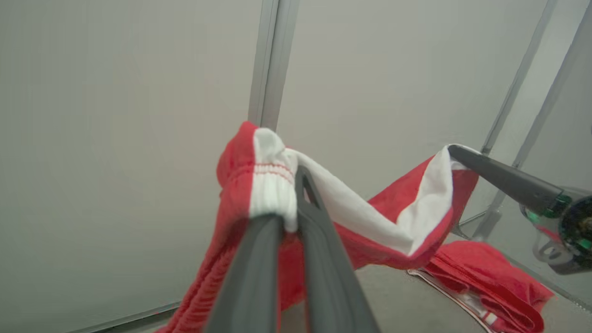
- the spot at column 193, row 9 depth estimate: 334 mm
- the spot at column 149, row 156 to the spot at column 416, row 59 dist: 654 mm
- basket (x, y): basket not visible
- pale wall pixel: column 109, row 111
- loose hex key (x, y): loose hex key not visible
